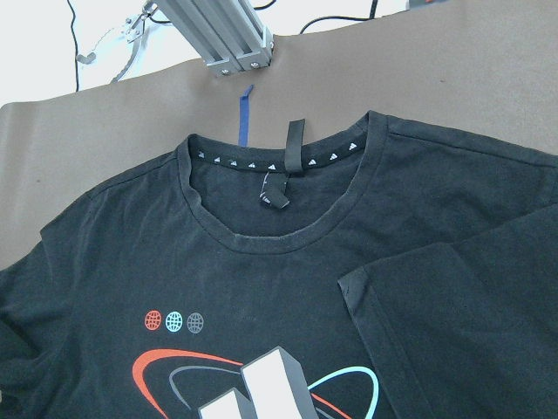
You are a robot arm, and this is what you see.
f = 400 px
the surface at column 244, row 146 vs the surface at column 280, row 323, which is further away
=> the surface at column 244, row 146
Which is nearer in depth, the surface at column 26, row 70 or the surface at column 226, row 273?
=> the surface at column 226, row 273
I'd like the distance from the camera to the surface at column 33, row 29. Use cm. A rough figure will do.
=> 77 cm
